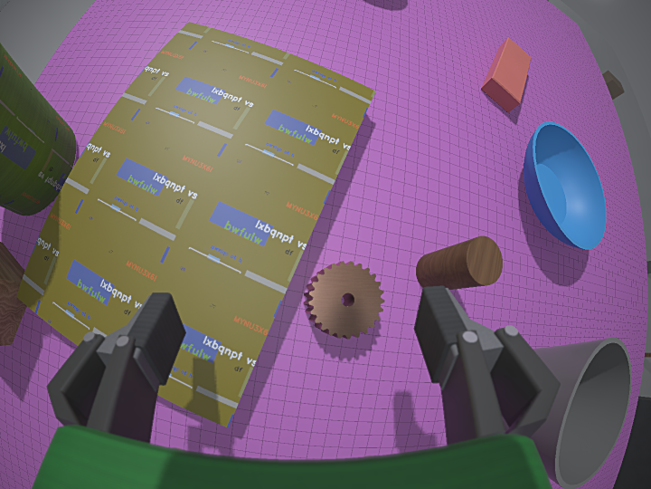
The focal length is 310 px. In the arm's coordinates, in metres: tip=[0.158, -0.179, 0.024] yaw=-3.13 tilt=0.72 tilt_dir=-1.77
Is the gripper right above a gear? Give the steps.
Gear: pixel (356, 300)
Where the gripper would land, going straight down: (283, 310)
Error right in the picture ≈ 0.037 m
Error up in the picture ≈ 0.006 m
Picture right, in the arm's axes = (cos(yaw), sin(yaw)) = (cos(-3.13), sin(-3.13)) = (-1.000, -0.012)
Picture up, in the arm's axes = (-sin(yaw), cos(yaw)) = (0.012, -1.000)
Move = error right · picture right + error up · picture up = 0.037 · (-1.000, -0.012) + 0.006 · (0.012, -1.000) = (-0.037, -0.006) m
New position = tip + move = (0.158, -0.179) + (-0.037, -0.006) = (0.121, -0.185) m
Length of the move = √((-0.037)² + (-0.006)²) = 0.037 m
Lined up (within 0.02 m)? 0.037 ≥ 0.02, so no
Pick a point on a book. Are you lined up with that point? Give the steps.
Book: pixel (197, 205)
Where the gripper would land, going straight down: (283, 310)
Error right in the picture ≈ -0.046 m
Error up in the picture ≈ 0.055 m
Picture right, in the arm's axes = (cos(yaw), sin(yaw)) = (cos(-3.13), sin(-3.13)) = (-1.000, -0.012)
Picture up, in the arm's axes = (-sin(yaw), cos(yaw)) = (0.012, -1.000)
Move = error right · picture right + error up · picture up = -0.046 · (-1.000, -0.012) + 0.055 · (0.012, -1.000) = (0.047, -0.054) m
New position = tip + move = (0.158, -0.179) + (0.047, -0.054) = (0.205, -0.233) m
Length of the move = √(0.047² + (-0.054)²) = 0.072 m
Lined up (within 0.02 m)? 0.072 ≥ 0.02, so no
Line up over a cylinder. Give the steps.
Cylinder: pixel (461, 264)
Where the gripper would land, going straight down: (283, 310)
Error right in the picture ≈ 0.084 m
Error up in the picture ≈ 0.019 m
Picture right, in the arm's axes = (cos(yaw), sin(yaw)) = (cos(-3.13), sin(-3.13)) = (-1.000, -0.012)
Picture up, in the arm's axes = (-sin(yaw), cos(yaw)) = (0.012, -1.000)
Move = error right · picture right + error up · picture up = 0.084 · (-1.000, -0.012) + 0.019 · (0.012, -1.000) = (-0.084, -0.020) m
New position = tip + move = (0.158, -0.179) + (-0.084, -0.020) = (0.074, -0.199) m
Length of the move = √((-0.084)² + (-0.020)²) = 0.086 m
Lined up to begin with (within 0.02 m)? 0.086 ≥ 0.02, so no
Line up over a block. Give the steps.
Block: pixel (507, 75)
Where the gripper would land, going straight down: (283, 310)
Error right in the picture ≈ 0.203 m
Error up in the picture ≈ 0.201 m
Picture right, in the arm's axes = (cos(yaw), sin(yaw)) = (cos(-3.13), sin(-3.13)) = (-1.000, -0.012)
Picture up, in the arm's axes = (-sin(yaw), cos(yaw)) = (0.012, -1.000)
Move = error right · picture right + error up · picture up = 0.203 · (-1.000, -0.012) + 0.201 · (0.012, -1.000) = (-0.201, -0.203) m
New position = tip + move = (0.158, -0.179) + (-0.201, -0.203) = (-0.043, -0.382) m
Length of the move = √((-0.201)² + (-0.203)²) = 0.286 m
Lined up to begin with (within 0.02 m)? 0.286 ≥ 0.02, so no
